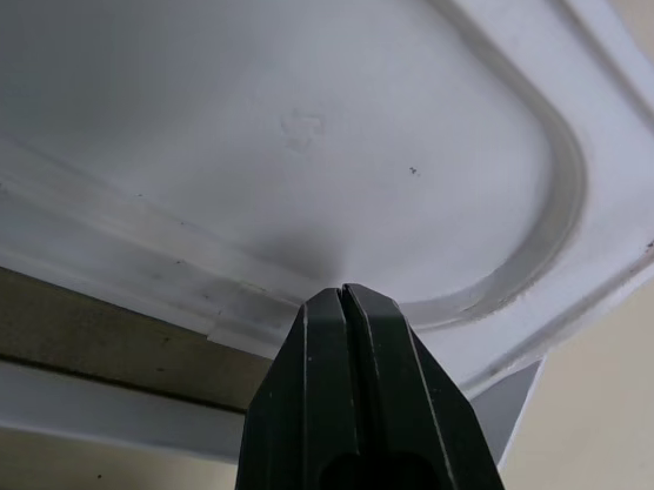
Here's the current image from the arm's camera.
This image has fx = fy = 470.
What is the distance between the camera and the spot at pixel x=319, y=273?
10.0 centimetres
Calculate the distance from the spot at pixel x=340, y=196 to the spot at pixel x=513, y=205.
3.8 centimetres
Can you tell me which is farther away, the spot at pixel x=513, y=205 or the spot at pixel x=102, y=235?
The spot at pixel x=513, y=205
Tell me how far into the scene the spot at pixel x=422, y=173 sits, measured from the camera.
9.5 centimetres
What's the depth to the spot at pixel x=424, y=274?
10.6 centimetres
